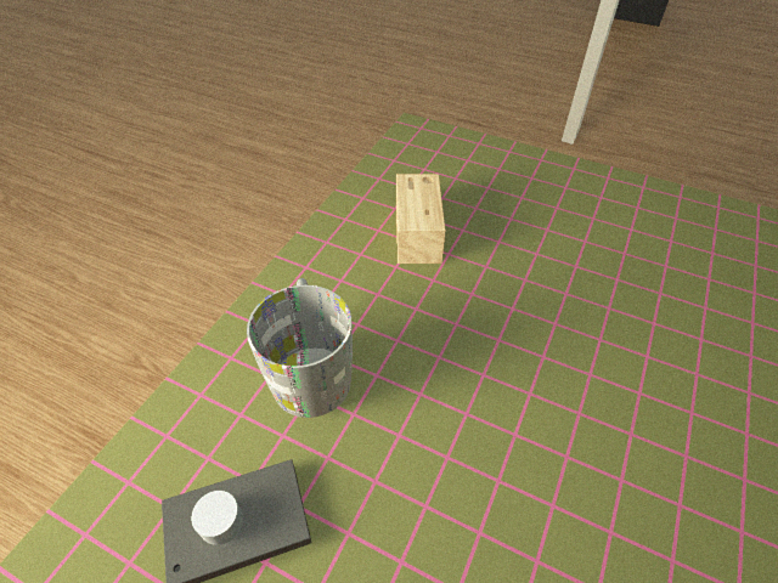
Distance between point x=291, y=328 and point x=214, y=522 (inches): 7.5
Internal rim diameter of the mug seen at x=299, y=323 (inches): 3.5
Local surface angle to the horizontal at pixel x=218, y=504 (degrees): 0
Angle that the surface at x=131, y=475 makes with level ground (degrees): 0
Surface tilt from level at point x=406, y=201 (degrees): 0
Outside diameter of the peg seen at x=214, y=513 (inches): 1.4
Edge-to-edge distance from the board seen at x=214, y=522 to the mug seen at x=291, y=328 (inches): 1.8
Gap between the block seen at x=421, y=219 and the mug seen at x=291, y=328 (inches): 5.1
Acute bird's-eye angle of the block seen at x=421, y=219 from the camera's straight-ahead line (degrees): 1
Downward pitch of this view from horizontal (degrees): 49
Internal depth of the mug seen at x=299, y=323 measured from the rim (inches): 3.6
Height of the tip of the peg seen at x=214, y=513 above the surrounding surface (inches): 0.9
